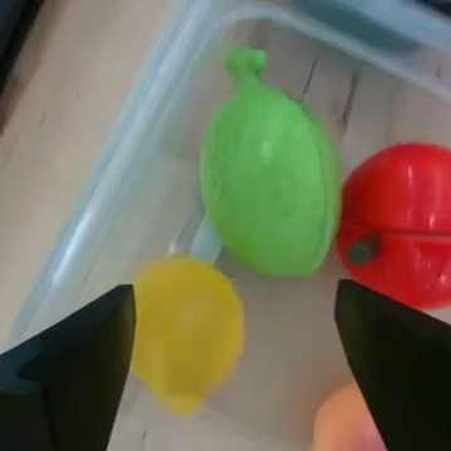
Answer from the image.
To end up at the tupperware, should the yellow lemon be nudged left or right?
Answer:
Right.
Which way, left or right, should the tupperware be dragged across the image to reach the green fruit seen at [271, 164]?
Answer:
Left.
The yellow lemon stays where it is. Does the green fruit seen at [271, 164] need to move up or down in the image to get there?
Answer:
Down.
